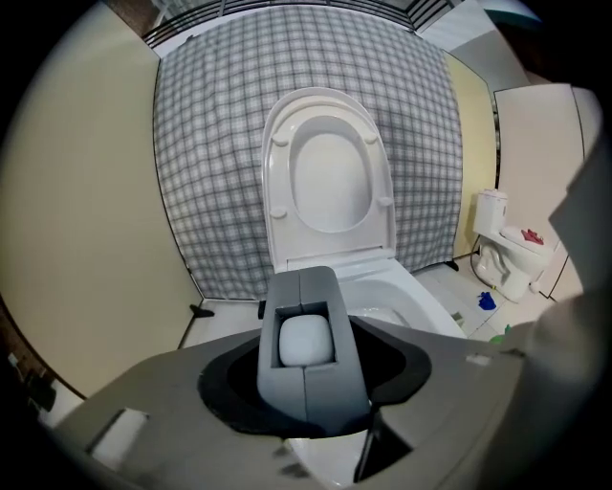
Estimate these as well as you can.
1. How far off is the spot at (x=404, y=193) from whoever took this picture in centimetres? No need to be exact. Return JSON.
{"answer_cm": 66}
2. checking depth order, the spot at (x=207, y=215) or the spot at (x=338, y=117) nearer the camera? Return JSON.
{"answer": "spot at (x=338, y=117)"}
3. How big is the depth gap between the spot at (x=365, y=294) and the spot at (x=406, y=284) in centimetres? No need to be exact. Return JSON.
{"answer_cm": 6}
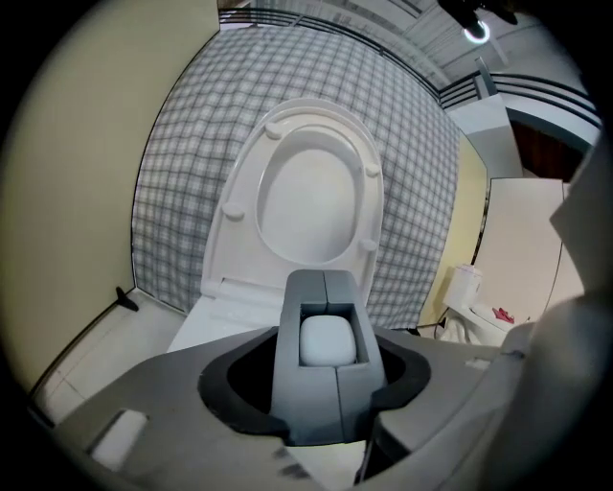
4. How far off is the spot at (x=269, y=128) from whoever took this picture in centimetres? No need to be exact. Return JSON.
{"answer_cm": 24}
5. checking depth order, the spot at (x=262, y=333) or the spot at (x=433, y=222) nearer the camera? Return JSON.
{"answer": "spot at (x=262, y=333)"}
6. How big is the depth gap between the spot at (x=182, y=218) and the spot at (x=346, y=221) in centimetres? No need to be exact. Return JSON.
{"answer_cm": 13}
